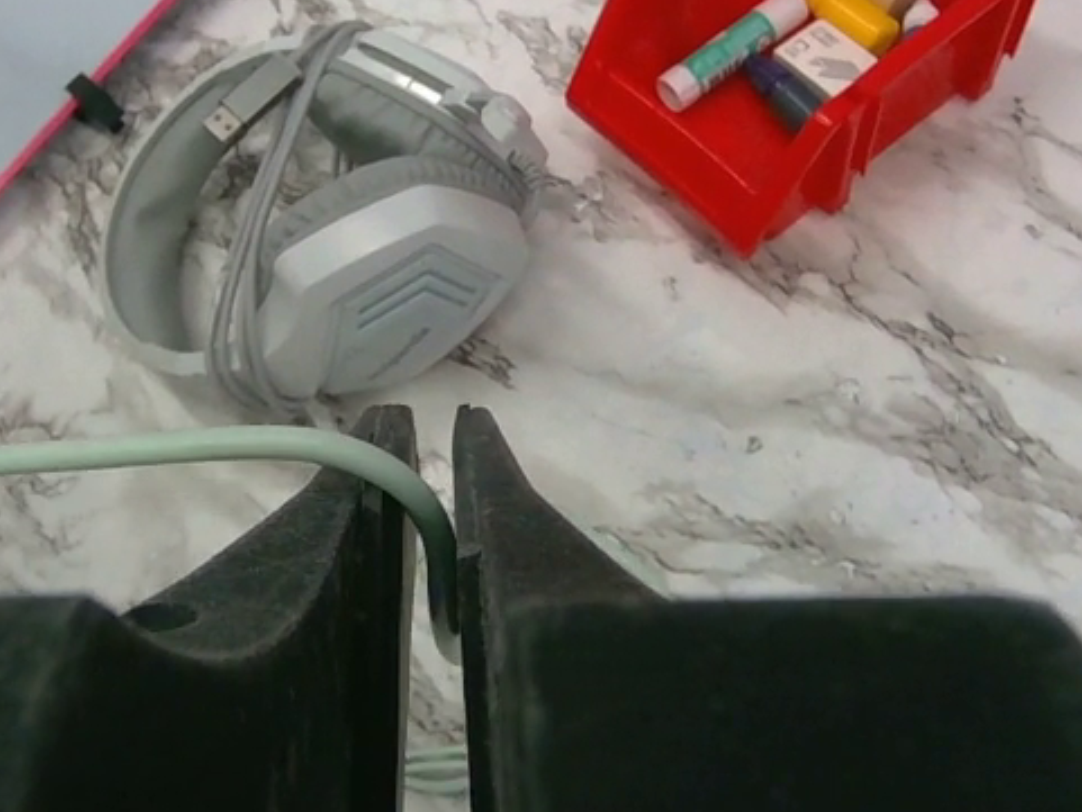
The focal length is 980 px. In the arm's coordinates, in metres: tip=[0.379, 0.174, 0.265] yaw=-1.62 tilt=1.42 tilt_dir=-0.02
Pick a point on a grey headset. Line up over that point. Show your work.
Grey headset: pixel (367, 275)
Where the gripper would land: (583, 698)
Offset right in the image ≈ -0.063 m
Offset up in the image ≈ 0.134 m
Image right, in the arm's axes = (cos(yaw), sin(yaw)) = (cos(-1.62), sin(-1.62)) = (-0.049, -0.999)
Image up, in the arm's axes = (-sin(yaw), cos(yaw)) = (0.999, -0.049)
Move = offset right × image right + offset up × image up = -0.063 × (-0.049, -0.999) + 0.134 × (0.999, -0.049) = (0.137, 0.056) m
Goal = tip + move = (0.379, 0.174) + (0.137, 0.056) = (0.516, 0.230) m
Distance to move = √(0.137² + 0.056²) = 0.148 m
Lined up before moving (within 0.02 m)? 0.148 ≥ 0.02, so no
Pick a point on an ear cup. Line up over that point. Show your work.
Ear cup: pixel (367, 185)
Where the gripper would land: (583, 698)
Offset right in the image ≈ -0.062 m
Offset up in the image ≈ 0.167 m
Image right, in the arm's axes = (cos(yaw), sin(yaw)) = (cos(-1.62), sin(-1.62)) = (-0.049, -0.999)
Image up, in the arm's axes = (-sin(yaw), cos(yaw)) = (0.999, -0.049)
Move = offset right × image right + offset up × image up = -0.062 × (-0.049, -0.999) + 0.167 × (0.999, -0.049) = (0.170, 0.054) m
Goal = tip + move = (0.379, 0.174) + (0.170, 0.054) = (0.549, 0.228) m
Distance to move = √(0.170² + 0.054²) = 0.178 m
Lined up before moving (within 0.02 m)? 0.178 ≥ 0.02, so no
